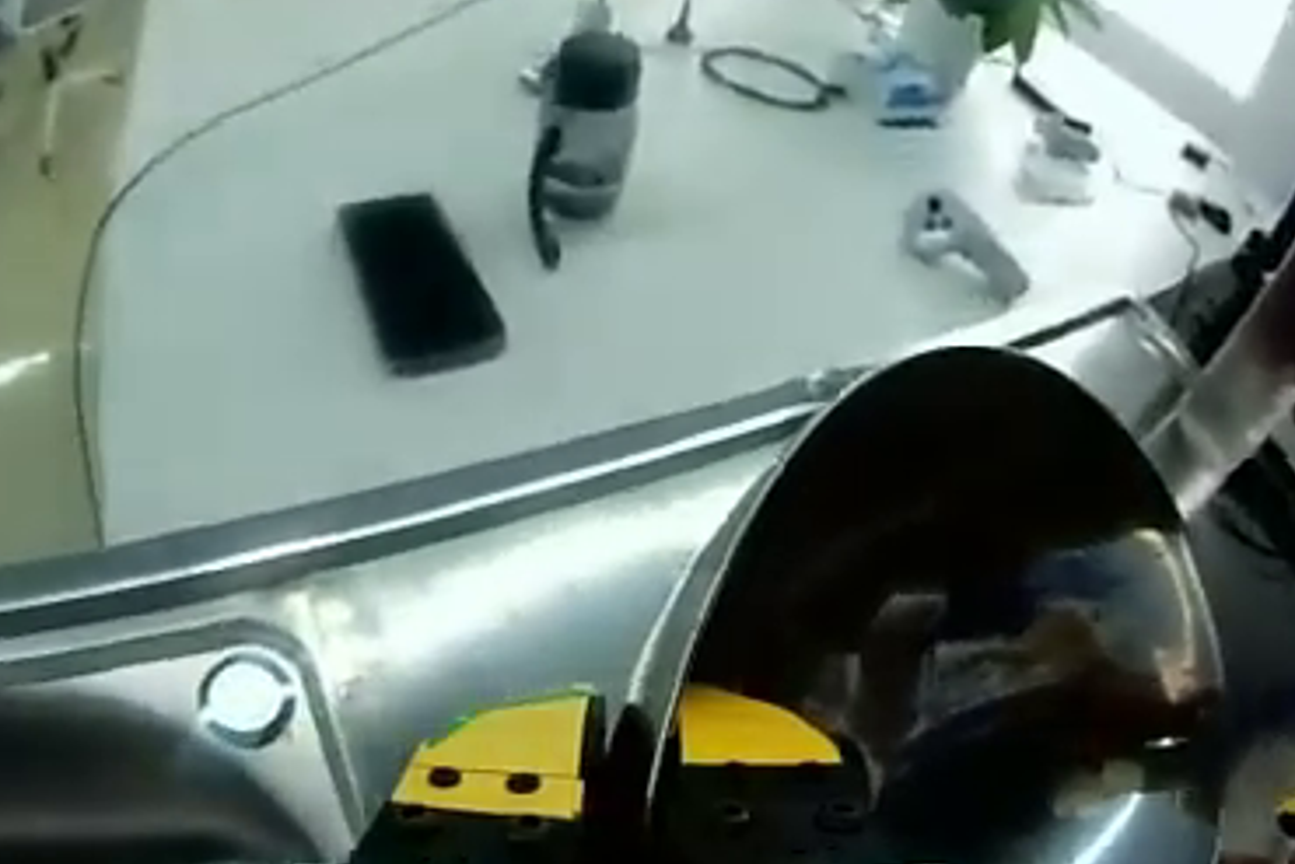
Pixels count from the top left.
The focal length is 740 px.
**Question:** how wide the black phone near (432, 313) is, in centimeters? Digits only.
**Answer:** 7.4

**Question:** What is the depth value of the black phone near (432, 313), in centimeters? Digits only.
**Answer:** 45.1

